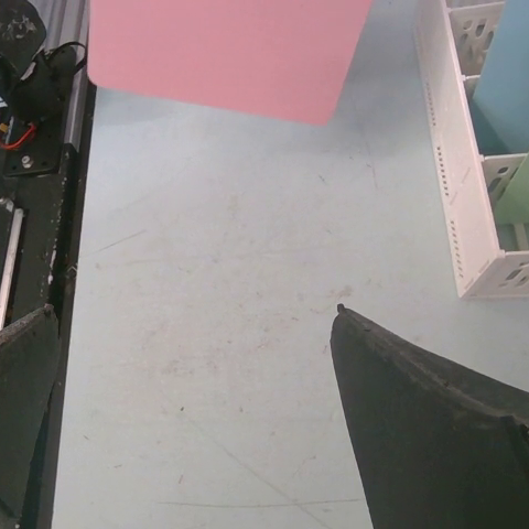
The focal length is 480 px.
Prompt: Which direction and how far sideways to align the fingertips with the pink clipboard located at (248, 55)?
Response: Right 4.4 cm.

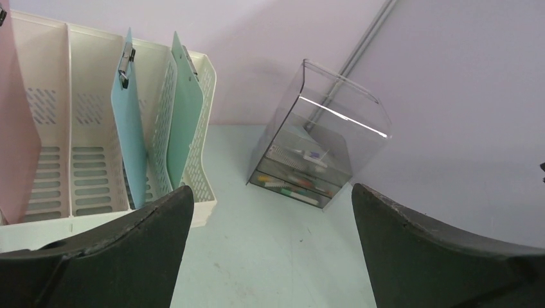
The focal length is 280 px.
Prompt: Which direction and how far sideways to align the fingertips with the green clipboard located at (187, 96)?
Response: Left 13.9 cm.

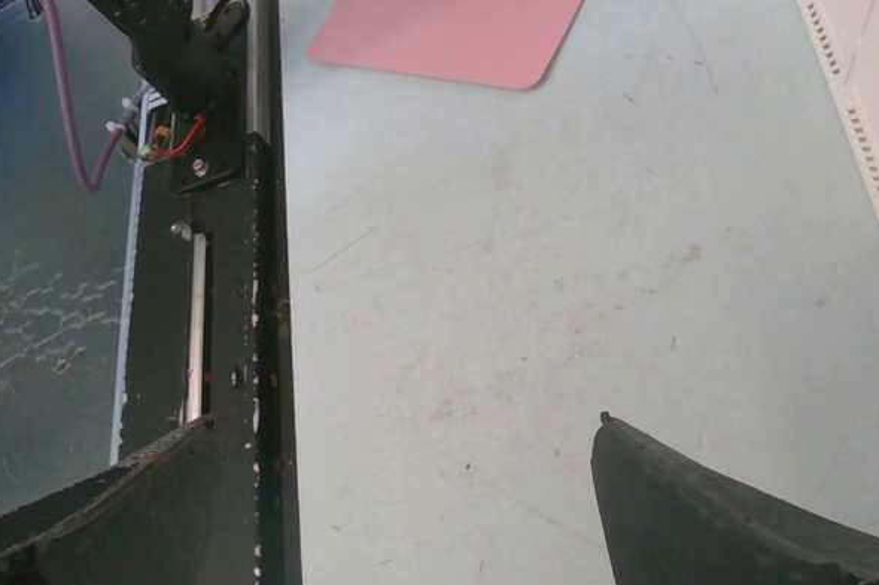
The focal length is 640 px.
Prompt: Which direction and how far sideways to align the fingertips with the pink clipboard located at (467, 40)?
Response: Right 4.3 cm.

